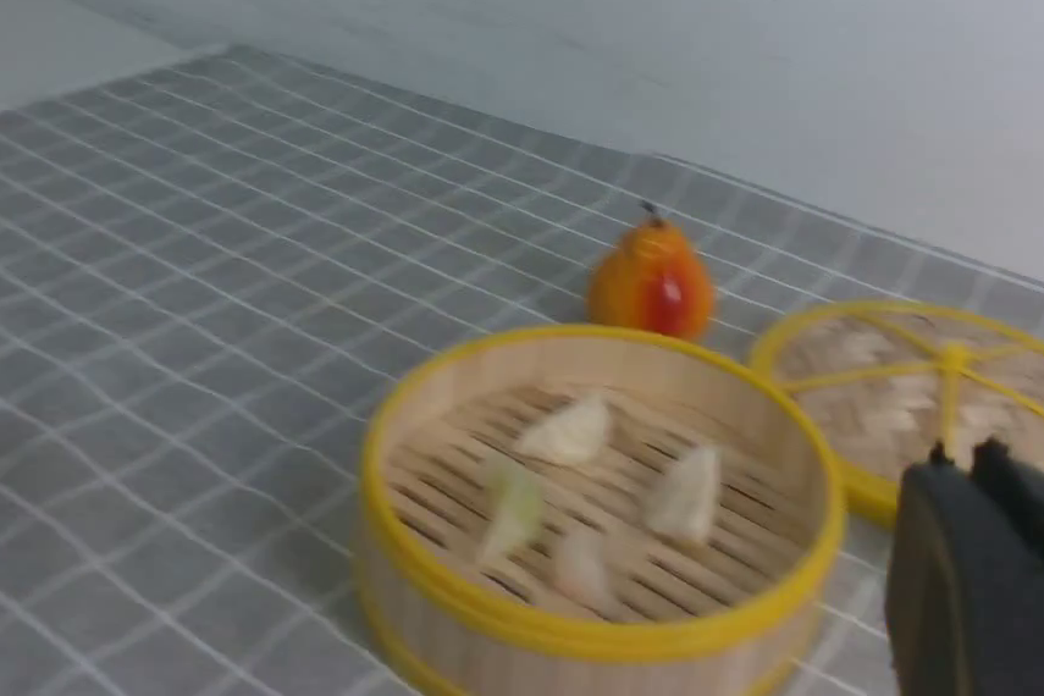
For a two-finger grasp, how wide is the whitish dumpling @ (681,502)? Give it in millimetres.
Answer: 29
